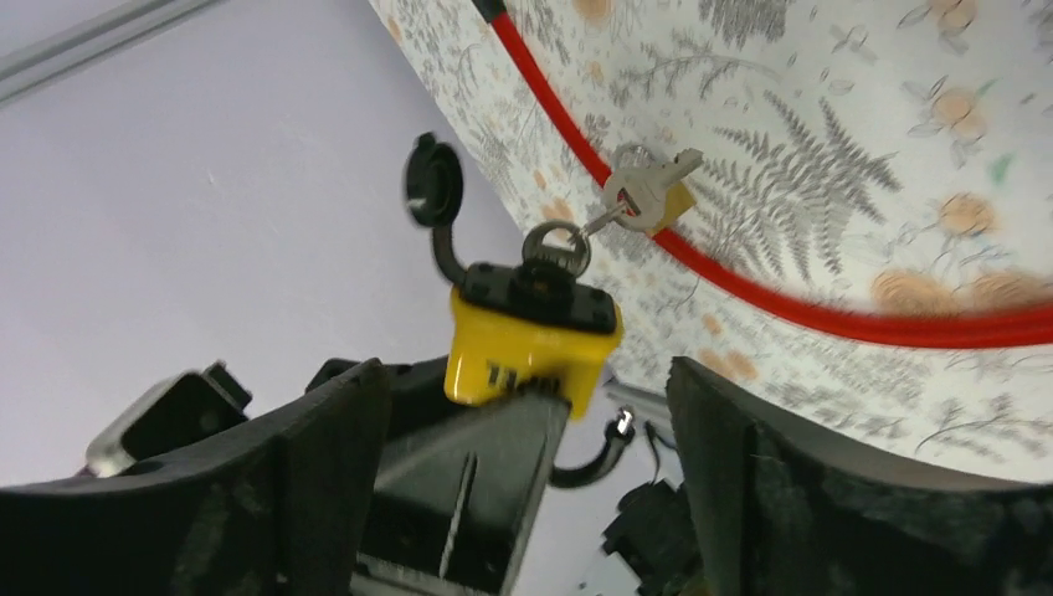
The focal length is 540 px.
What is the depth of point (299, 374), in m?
0.696
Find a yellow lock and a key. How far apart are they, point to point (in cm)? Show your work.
Yellow lock: pixel (513, 353), depth ≈ 14.4 cm
Key: pixel (637, 185), depth ≈ 33.4 cm
Gap in the image plane ≈ 11.2 cm
Depth gap = 33.4 - 14.4 = 19.0 cm
Total distance = √(gap in the image plane² + depth gap²) = √(11.2² + 19.0²) = 22.1 cm
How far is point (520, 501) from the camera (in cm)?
16.5
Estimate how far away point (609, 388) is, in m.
0.779
